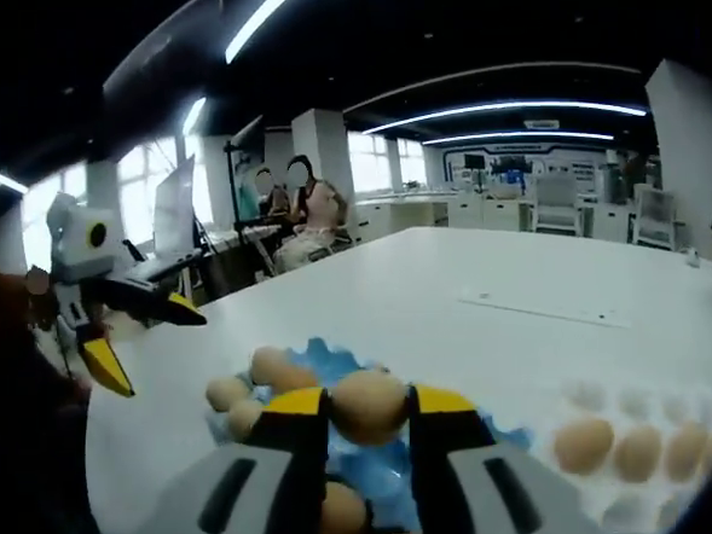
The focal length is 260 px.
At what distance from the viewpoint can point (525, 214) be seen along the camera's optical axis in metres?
2.060

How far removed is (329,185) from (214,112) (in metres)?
2.902

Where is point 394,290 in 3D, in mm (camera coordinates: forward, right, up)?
(459, 71, -43)

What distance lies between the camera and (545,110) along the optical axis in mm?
3530

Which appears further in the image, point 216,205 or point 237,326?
point 216,205

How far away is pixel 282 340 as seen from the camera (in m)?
0.343

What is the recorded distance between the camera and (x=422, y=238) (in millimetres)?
848

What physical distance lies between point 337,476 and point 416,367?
161 millimetres

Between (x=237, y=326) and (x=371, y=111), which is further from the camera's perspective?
(x=371, y=111)

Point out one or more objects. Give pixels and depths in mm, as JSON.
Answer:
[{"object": "egg", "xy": [368, 404], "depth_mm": 96}]

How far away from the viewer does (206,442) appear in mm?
164

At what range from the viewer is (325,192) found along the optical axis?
2.024m

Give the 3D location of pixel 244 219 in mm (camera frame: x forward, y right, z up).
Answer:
(1656, -790, 338)

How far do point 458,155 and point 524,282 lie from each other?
648.0 cm

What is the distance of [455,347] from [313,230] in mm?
1978

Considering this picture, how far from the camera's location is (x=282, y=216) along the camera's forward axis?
2195 millimetres

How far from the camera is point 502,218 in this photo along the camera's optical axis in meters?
2.128

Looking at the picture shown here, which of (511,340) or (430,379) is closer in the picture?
(430,379)
